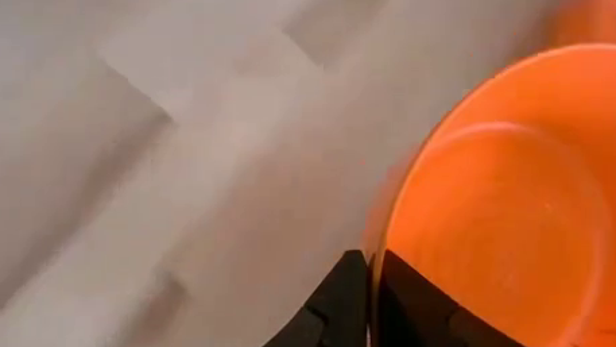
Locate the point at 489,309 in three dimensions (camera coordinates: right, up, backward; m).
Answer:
(0.059, -0.044, -0.138)

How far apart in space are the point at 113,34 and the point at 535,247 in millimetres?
190

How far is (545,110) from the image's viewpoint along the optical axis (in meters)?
0.131

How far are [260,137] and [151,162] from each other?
0.169 feet

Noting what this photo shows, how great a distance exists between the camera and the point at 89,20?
0.637 feet

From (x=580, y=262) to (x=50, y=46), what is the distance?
222 mm

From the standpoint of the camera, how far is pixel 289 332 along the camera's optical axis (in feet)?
0.212

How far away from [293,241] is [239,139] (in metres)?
0.056

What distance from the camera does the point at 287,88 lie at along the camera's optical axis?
0.727ft

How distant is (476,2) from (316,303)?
24.6 cm

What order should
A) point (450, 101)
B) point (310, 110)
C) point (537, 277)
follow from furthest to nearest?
point (450, 101), point (310, 110), point (537, 277)

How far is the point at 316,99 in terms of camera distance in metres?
0.226

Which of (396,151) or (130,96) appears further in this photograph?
(396,151)

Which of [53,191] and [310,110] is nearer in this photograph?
[53,191]

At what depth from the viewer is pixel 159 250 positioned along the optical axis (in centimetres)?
19.9

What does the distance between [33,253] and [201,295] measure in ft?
0.233

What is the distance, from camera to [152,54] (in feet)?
0.663

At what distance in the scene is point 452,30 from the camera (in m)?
0.255

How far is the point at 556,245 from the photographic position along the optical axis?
14.4cm

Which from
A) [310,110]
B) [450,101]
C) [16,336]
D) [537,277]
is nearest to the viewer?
[537,277]

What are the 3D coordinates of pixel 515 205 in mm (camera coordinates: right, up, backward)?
(69, -11, -141)

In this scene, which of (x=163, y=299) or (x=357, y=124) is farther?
(x=357, y=124)

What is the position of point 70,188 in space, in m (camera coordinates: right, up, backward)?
(-0.100, -0.006, -0.189)
